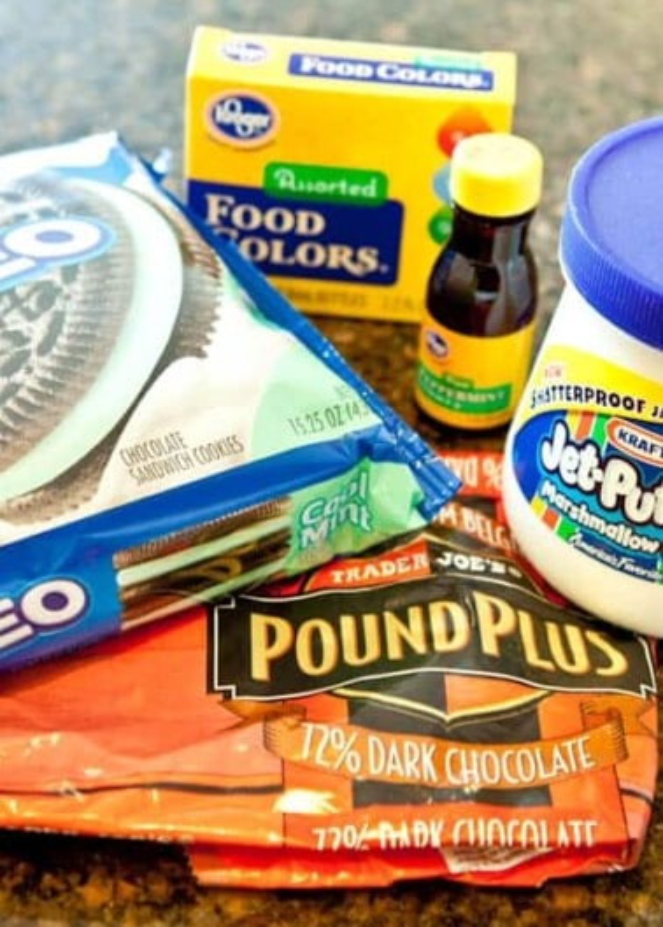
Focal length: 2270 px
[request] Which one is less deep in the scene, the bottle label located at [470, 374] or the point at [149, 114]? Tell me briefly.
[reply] The bottle label located at [470, 374] is in front.
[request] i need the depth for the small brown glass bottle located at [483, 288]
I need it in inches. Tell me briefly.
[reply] Roughly 24.4 inches from the viewpoint.
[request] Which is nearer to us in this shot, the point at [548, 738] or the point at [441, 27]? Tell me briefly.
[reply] That's the point at [548, 738].
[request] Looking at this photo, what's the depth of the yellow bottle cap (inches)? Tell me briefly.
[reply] That's 23.5 inches.
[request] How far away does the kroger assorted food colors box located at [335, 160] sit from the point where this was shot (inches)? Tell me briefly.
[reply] Around 25.5 inches.
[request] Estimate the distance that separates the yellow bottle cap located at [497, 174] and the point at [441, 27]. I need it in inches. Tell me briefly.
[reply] ~8.2 inches
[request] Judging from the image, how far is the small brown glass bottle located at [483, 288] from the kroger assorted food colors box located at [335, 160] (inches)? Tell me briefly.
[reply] ~2.5 inches
